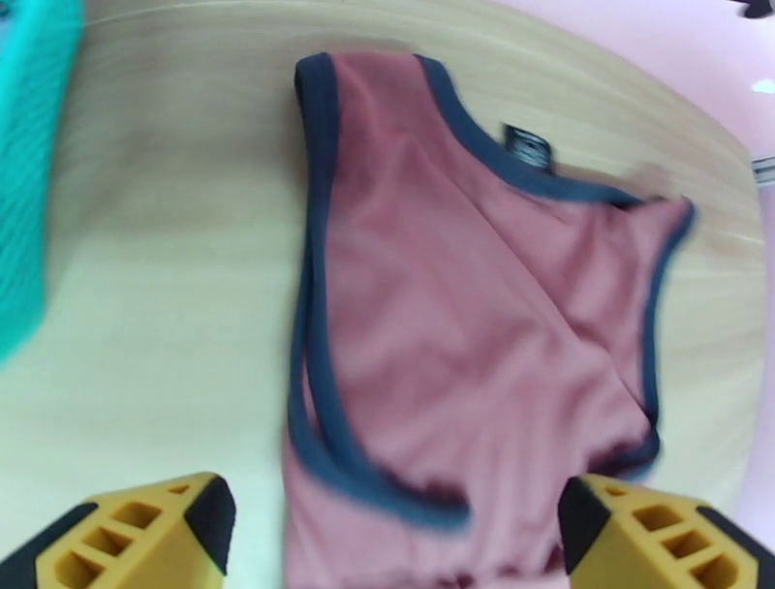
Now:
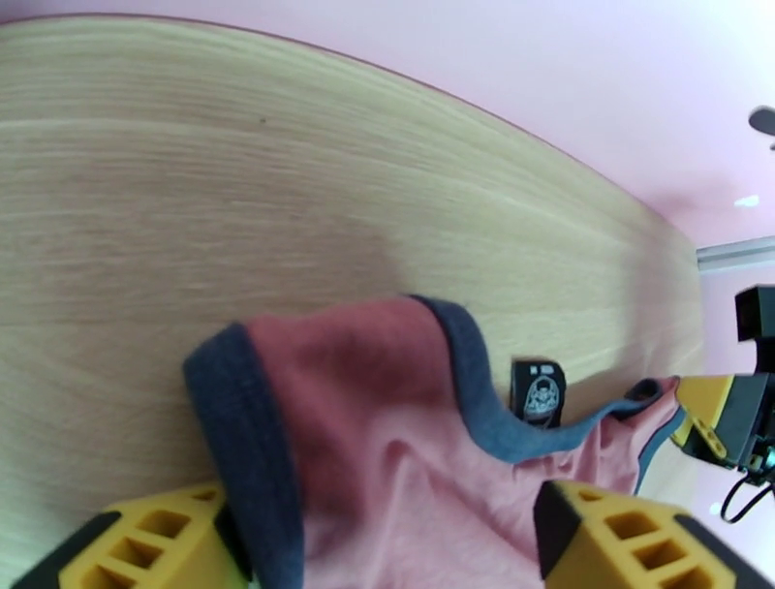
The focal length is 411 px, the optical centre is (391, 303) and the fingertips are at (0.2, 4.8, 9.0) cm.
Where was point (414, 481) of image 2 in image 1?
[412, 150]
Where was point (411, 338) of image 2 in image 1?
[402, 64]
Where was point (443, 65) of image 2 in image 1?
out of view
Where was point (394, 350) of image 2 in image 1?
[391, 65]
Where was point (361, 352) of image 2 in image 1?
[375, 64]
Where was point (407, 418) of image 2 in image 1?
[404, 110]
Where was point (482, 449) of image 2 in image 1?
[462, 145]
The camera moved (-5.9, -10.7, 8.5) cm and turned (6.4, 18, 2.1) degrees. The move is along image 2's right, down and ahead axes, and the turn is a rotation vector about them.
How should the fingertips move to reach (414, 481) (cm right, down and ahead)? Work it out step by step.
Match in image 1: (412, 150)
Lens distortion: too large to triangulate
Depth by eye ≈ 11.2 cm
Right of the camera ≈ 0.7 cm
Down from the camera ≈ 5.2 cm
Offset = (right, down, depth) - fingertips = (0.7, 5.2, 11.2) - (0.2, 4.8, 9.0) = (0.5, 0.4, 2.2) cm
Is that point where the fingertips would close? no
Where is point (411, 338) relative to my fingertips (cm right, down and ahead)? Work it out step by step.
Match in image 1: (402, 64)
Lens distortion: too large to triangulate
Depth by eye ≈ 9.7 cm
Right of the camera = (x - centre x) * depth / focal length = (411 - 391) * 9.7 / 411 = 0.5 cm
Down from the camera = (y - centre y) * depth / focal length = (338 - 303) * 9.7 / 411 = 0.8 cm
Offset = (right, down, depth) - fingertips = (0.5, 0.8, 9.7) - (0.2, 4.8, 9.0) = (0.3, -4.0, 0.7) cm
Is that point where the fingertips would close? no
